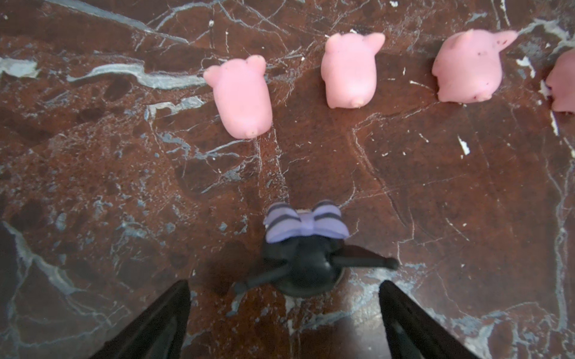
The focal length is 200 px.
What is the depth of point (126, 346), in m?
0.061
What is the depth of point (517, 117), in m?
0.144
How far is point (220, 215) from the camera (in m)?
0.119
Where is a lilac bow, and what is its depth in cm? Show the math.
Location: (288, 223)
Opposite edges: (263, 223), (340, 219)
Apparent size = √((340 − 263)² + (223 − 219)²) = 77 px
Physical size ≈ 2.8 cm
Distance = focal length × physical size ÷ apparent size = 200 × 2.8 ÷ 77 = 7.3 cm
